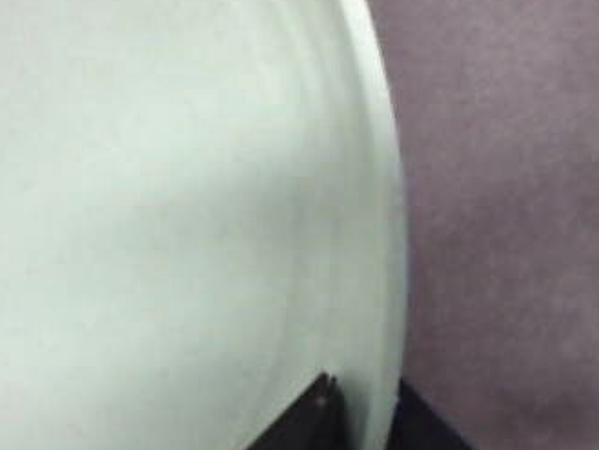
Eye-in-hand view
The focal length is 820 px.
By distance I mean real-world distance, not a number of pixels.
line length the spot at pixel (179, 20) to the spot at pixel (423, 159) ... 21.4 centimeters
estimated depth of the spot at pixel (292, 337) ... 14.7 centimeters
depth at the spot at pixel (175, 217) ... 15.2 centimeters
